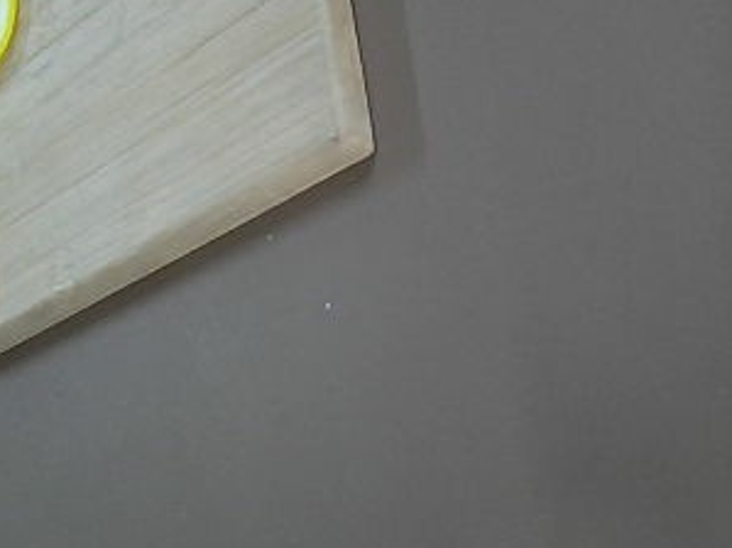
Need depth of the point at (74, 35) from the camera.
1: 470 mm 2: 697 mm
1
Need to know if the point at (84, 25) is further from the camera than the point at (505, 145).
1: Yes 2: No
1
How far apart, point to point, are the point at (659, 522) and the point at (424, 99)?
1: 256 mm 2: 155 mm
2
